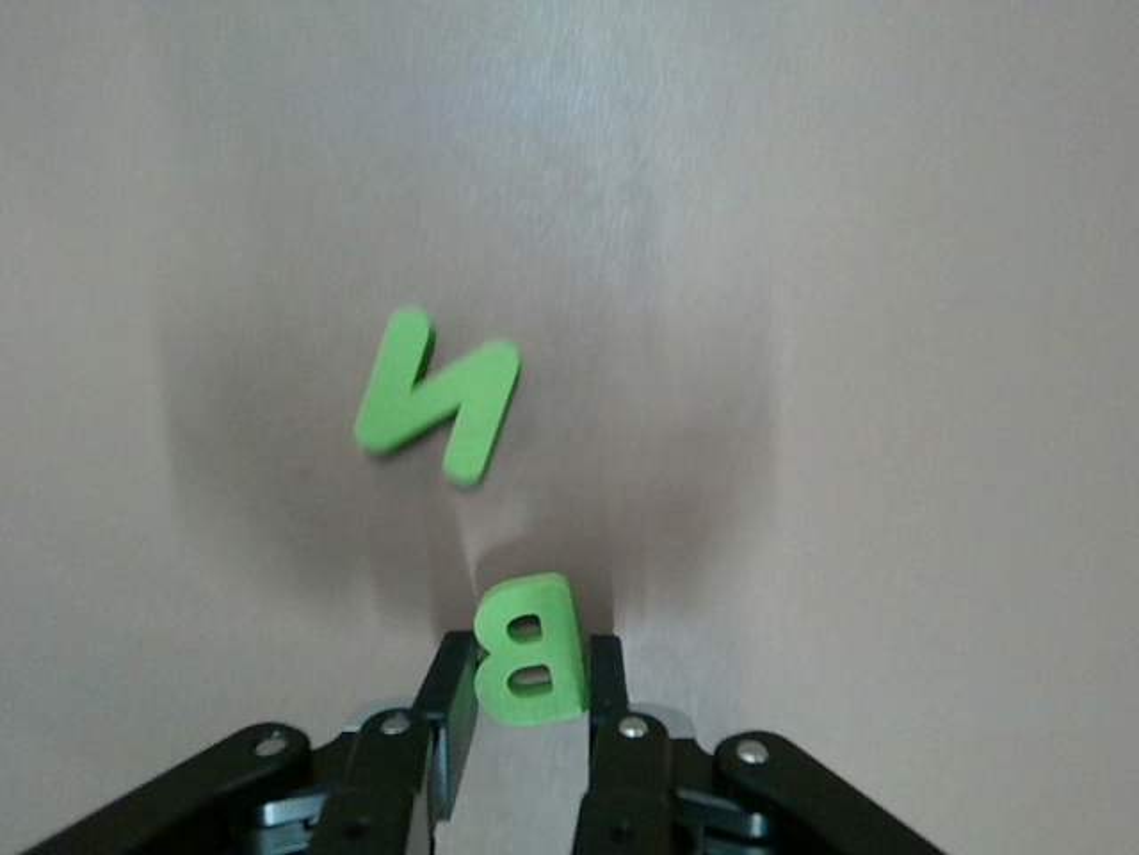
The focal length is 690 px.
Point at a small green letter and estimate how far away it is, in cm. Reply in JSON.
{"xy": [524, 618], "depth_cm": 15.9}
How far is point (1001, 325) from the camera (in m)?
0.160
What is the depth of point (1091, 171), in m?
0.156
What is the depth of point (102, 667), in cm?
16.2
